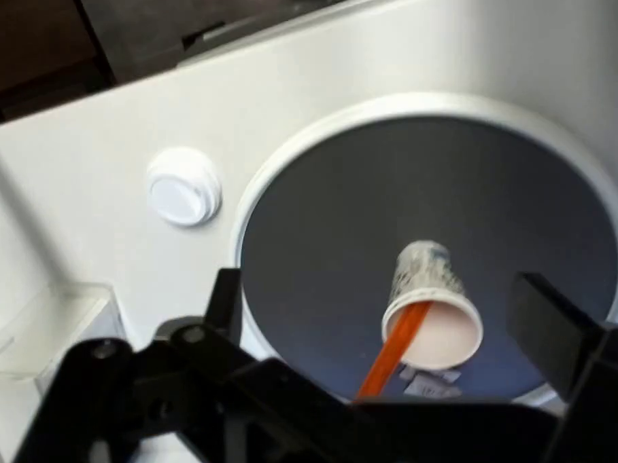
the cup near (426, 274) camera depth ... 20 inches
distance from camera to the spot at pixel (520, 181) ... 20 inches
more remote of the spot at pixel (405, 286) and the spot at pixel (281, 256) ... The spot at pixel (281, 256)
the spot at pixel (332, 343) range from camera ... 26 inches
